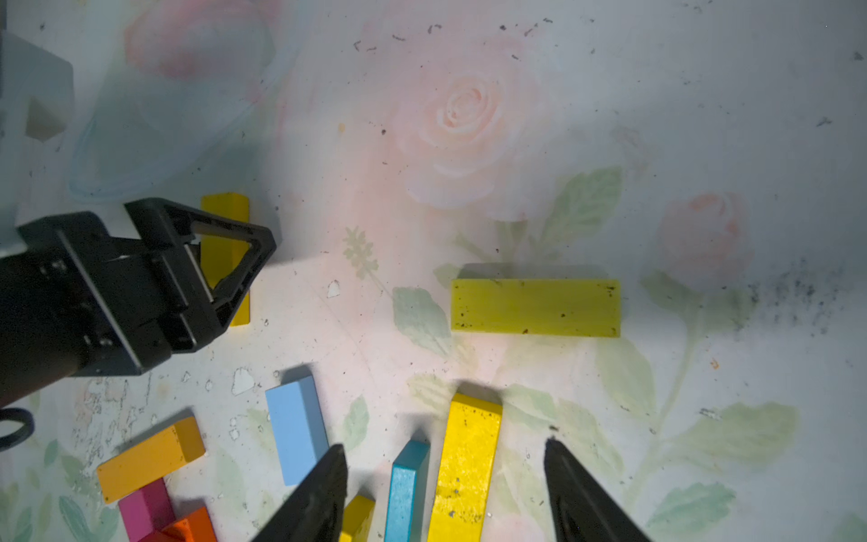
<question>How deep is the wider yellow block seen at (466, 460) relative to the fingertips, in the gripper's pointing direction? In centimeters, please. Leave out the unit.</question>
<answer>5.0</answer>
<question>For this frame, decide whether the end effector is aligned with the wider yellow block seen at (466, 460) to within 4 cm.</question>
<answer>no</answer>
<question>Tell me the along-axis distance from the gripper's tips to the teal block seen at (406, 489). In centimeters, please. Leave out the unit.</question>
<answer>4.0</answer>
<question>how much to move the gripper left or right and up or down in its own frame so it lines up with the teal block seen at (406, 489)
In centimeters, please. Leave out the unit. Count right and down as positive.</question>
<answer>(-1.7, 8.6)</answer>
